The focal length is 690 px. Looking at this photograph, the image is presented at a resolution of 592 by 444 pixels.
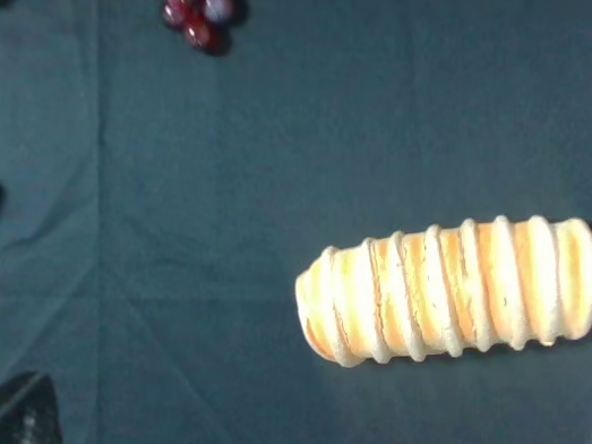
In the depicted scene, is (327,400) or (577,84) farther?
(327,400)

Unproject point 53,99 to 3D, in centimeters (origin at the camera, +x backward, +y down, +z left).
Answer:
(-44.2, -7.8, 15.4)

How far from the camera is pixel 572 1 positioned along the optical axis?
1.173 ft

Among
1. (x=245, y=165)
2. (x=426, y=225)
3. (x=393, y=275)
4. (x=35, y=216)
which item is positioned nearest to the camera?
(x=393, y=275)

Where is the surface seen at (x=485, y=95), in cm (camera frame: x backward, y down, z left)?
(-36.9, -6.7, -10.1)

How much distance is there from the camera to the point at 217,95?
0.412 metres

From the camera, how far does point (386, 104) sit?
38.4 centimetres

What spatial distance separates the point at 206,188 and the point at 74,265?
0.325 feet

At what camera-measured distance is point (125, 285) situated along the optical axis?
424 millimetres

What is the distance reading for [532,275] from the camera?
1.063 feet

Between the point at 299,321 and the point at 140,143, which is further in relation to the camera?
the point at 140,143

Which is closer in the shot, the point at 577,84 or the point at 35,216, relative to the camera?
the point at 577,84

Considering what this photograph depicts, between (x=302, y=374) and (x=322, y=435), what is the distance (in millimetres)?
35

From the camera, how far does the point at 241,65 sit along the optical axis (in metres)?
0.408

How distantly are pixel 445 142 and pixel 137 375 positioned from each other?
0.227 metres

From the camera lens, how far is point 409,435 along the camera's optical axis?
0.376 metres

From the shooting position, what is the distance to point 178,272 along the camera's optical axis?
0.415m

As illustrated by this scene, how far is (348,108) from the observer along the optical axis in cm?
39.0

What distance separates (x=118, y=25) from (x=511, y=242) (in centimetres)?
27.0

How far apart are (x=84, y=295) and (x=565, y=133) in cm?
29.4

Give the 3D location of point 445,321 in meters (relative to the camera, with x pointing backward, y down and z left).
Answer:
(-0.331, 0.048, -0.072)

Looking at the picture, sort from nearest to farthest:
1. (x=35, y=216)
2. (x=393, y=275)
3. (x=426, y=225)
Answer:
(x=393, y=275) < (x=426, y=225) < (x=35, y=216)

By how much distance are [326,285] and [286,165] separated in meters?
0.083
